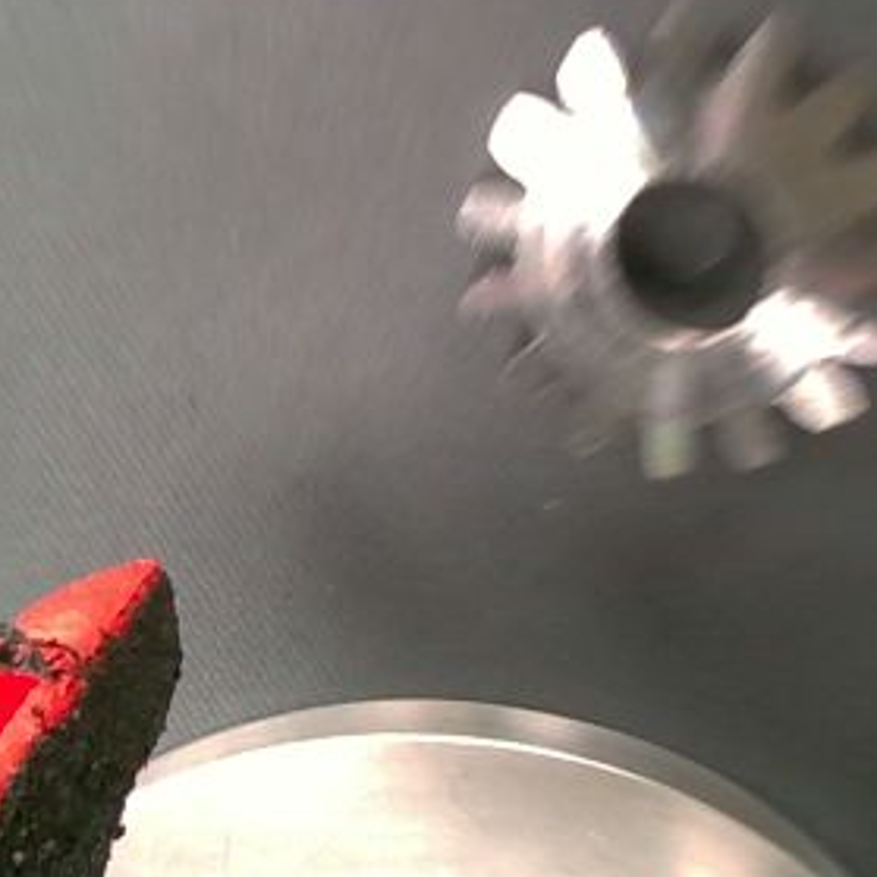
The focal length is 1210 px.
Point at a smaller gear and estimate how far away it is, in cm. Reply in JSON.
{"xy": [667, 306], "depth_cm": 12.6}
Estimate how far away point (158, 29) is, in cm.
12.4
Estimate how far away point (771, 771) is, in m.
0.15
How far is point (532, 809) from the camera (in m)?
0.15
